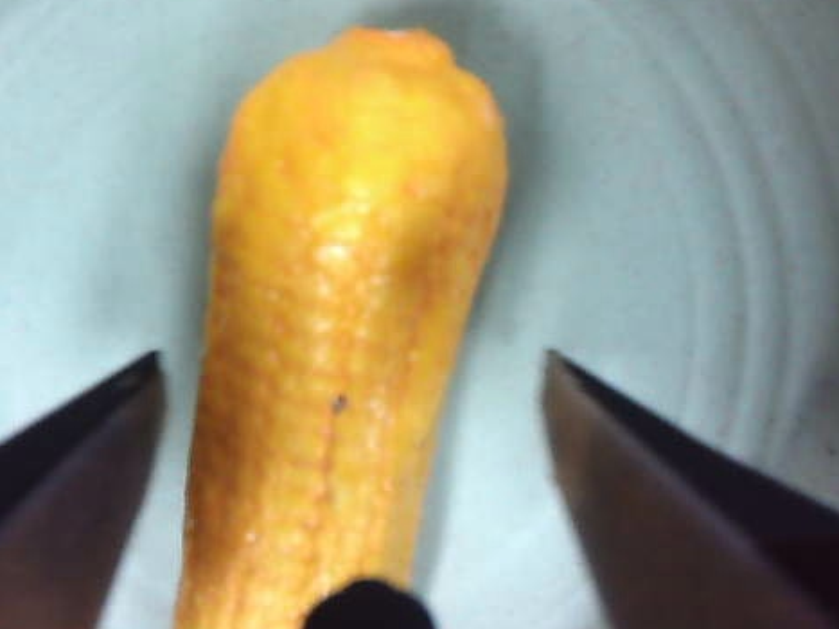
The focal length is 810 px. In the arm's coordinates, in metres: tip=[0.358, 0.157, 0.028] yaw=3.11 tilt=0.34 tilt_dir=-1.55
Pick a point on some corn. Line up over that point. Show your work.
Corn: at (342, 345)
Spot straight below the gripper: (354, 371)
Offset right in the picture ≈ -0.001 m
Offset up in the picture ≈ 0.009 m
Picture right, in the arm's axes = (cos(yaw), sin(yaw)) = (cos(3.11), sin(3.11)) = (-1.000, 0.032)
Picture up, in the arm's axes = (-sin(yaw), cos(yaw)) = (-0.032, -1.000)
Move = offset right × picture right + offset up × picture up = -0.001 × (-1.000, 0.032) + 0.009 × (-0.032, -1.000) = (0.001, -0.009) m
New position = tip + move = (0.358, 0.157) + (0.001, -0.009) = (0.359, 0.148) m
Distance to move = √(0.001² + (-0.009)²) = 0.009 m
Lined up to begin with (within 0.02 m)? 0.009 < 0.02, so yes
